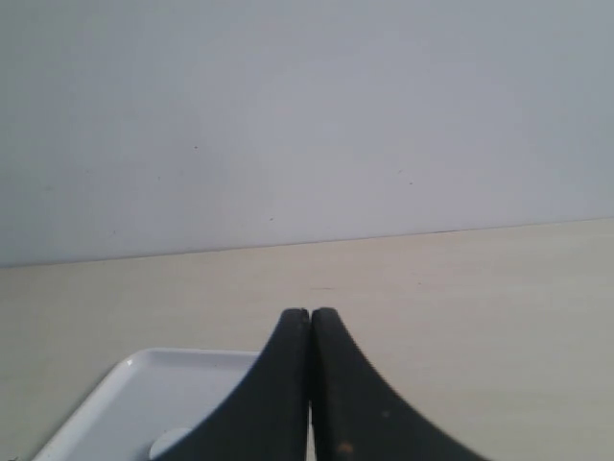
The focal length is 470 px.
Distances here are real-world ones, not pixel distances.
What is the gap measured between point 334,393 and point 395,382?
1.230 feet

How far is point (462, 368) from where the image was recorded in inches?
17.09

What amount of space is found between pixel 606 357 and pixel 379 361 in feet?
0.659

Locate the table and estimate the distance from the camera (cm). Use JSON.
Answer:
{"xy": [480, 316], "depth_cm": 50.2}

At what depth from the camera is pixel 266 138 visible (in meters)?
0.656

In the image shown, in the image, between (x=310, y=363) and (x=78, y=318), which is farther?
(x=78, y=318)

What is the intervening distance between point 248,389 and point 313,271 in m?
0.555

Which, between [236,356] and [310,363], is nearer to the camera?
[310,363]

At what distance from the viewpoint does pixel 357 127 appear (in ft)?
2.114

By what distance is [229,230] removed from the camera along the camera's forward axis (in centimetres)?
71.8

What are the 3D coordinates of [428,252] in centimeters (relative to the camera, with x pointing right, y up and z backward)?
(16.6, -5.2, -64.4)

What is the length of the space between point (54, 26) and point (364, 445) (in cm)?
68.8

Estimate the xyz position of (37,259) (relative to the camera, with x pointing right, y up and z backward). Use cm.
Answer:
(-42.3, -7.3, -75.4)

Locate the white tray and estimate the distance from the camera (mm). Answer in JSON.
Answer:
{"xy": [126, 394], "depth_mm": 446}

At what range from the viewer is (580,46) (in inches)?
23.23

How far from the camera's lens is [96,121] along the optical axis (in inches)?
25.84

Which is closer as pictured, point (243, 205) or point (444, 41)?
point (444, 41)

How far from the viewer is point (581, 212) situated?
683 millimetres

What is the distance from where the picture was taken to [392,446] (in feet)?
0.208
